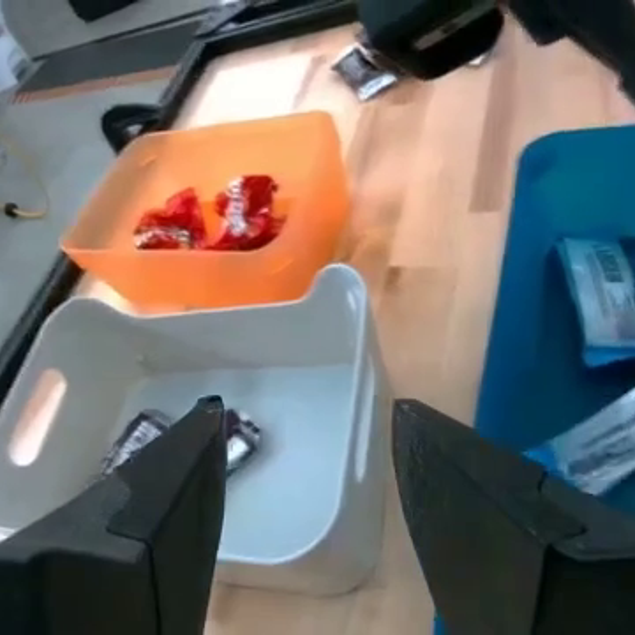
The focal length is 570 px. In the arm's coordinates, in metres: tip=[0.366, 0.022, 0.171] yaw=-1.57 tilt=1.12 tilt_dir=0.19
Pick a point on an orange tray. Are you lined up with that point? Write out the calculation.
Orange tray: pixel (297, 157)
Spot straight below the gripper: below the image
Offset right in the image ≈ -0.031 m
Offset up in the image ≈ 0.300 m
Image right, in the arm's axes = (cos(yaw), sin(yaw)) = (cos(-1.57), sin(-1.57)) = (0.001, -1.000)
Image up, in the arm's axes = (-sin(yaw), cos(yaw)) = (1.000, 0.001)
Move = offset right × image right + offset up × image up = -0.031 × (0.001, -1.000) + 0.300 × (1.000, 0.001) = (0.300, 0.031) m
New position = tip + move = (0.366, 0.022) + (0.300, 0.031) = (0.666, 0.053) m
Length of the move = √(0.300² + 0.031²) = 0.302 m
Lined up (within 0.02 m)? 0.302 ≥ 0.02, so no
